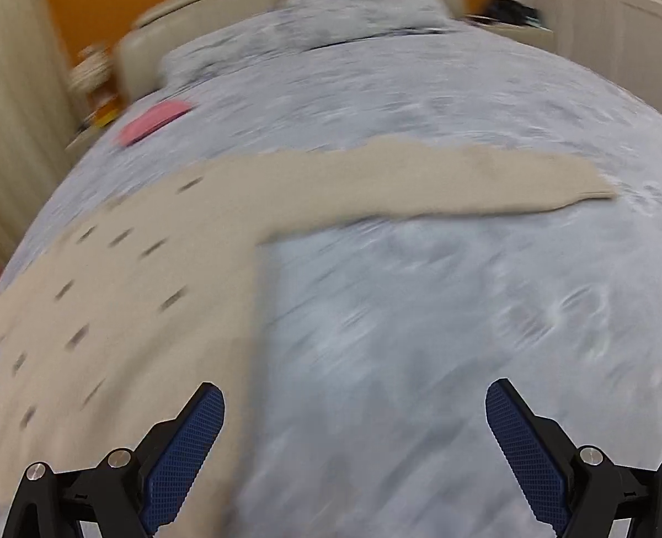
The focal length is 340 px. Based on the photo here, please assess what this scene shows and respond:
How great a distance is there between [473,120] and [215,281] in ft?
1.471

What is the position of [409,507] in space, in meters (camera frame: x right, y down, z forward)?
(0.045, 0.143, 0.166)

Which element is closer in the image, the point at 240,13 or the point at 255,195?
the point at 255,195

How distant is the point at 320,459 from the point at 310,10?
4.835 ft

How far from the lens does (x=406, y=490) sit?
17.5 cm

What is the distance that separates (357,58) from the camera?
2.868 feet

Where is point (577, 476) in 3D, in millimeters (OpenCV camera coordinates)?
(57, 48, 53)

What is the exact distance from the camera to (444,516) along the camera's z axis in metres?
0.157

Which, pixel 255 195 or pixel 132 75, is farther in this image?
pixel 132 75

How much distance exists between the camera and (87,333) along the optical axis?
319 millimetres

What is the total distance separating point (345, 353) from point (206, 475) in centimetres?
13.8

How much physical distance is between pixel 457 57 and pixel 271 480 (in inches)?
39.71

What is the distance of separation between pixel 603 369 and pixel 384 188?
28.6cm

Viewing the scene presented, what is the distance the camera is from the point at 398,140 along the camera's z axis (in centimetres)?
42.8

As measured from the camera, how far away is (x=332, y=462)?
19.7 centimetres

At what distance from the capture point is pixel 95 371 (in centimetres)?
27.8

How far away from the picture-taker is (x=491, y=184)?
34.1 cm

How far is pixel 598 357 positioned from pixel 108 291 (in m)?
0.509

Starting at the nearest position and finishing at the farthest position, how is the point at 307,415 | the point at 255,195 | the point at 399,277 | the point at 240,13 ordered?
the point at 307,415, the point at 399,277, the point at 255,195, the point at 240,13

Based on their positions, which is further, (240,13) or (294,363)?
(240,13)

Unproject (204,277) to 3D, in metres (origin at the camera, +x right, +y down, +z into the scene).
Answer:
(-0.126, 0.007, 0.326)

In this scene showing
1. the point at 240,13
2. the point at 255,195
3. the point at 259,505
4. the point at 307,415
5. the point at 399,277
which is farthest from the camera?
the point at 240,13

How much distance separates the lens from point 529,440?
0.071 metres
